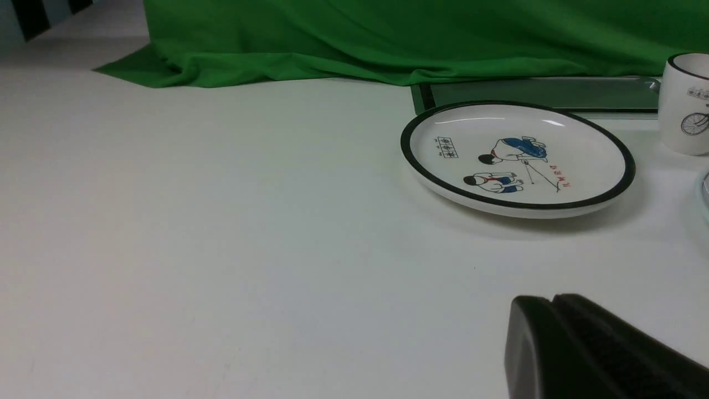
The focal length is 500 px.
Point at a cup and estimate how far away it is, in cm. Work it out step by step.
Location: (683, 118)
Endpoints: (683, 54), (683, 153)
Span in the image = 153 - 54 = 99 px
True span ≈ 9.0 cm
Distance = focal length * true span / span in the image = 500 * 9.0 / 99 = 45.5 cm
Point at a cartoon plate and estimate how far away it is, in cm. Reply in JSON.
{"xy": [515, 158], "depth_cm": 44.0}
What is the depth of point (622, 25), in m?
0.595
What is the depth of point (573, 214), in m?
0.356
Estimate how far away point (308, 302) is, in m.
0.308
